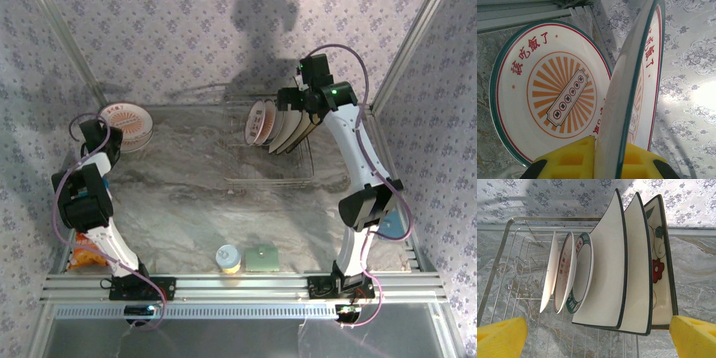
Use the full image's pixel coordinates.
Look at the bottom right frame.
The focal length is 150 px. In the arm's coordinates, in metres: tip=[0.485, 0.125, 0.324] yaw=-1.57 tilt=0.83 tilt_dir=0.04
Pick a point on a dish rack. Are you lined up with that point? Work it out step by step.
Dish rack: pixel (551, 218)
Going straight down, the gripper lands at: (602, 326)
Gap right in the picture ≈ -0.118 m
Gap up in the picture ≈ 0.248 m
Picture right, in the arm's axes = (cos(yaw), sin(yaw)) = (cos(-1.57), sin(-1.57)) = (0.001, -1.000)
Picture up, in the arm's axes = (-sin(yaw), cos(yaw)) = (1.000, 0.001)
Move = gap right × picture right + gap up × picture up = -0.118 × (0.001, -1.000) + 0.248 × (1.000, 0.001) = (0.248, 0.118) m
New position = tip + move = (0.485, 0.125) + (0.248, 0.118) = (0.733, 0.243) m
Distance to move = √(0.248² + 0.118²) = 0.275 m
Lined up (within 0.02 m)? 0.275 ≥ 0.02, so no
